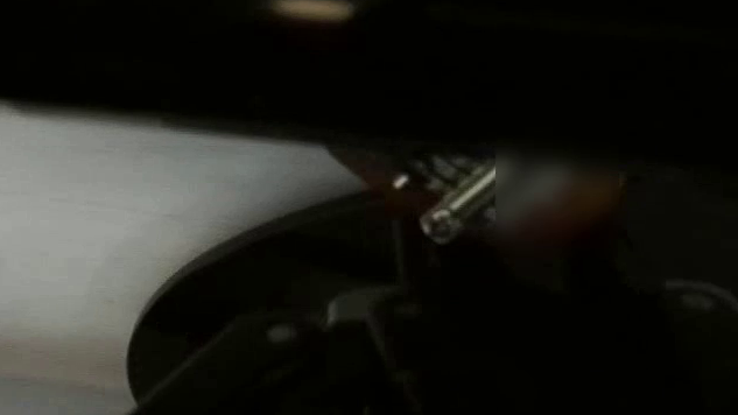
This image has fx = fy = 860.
[request] How far from the camera would you say pixel 736,240 is? Answer in a sentence.
[reply] I'd estimate 7.7 inches.
[request] Depth reading at pixel 292,125? Answer in a sentence.
[reply] I'd estimate 3.4 inches.
[request] What's the camera's distance to pixel 548,19? Answer in a sentence.
[reply] It's about 3.0 inches away.
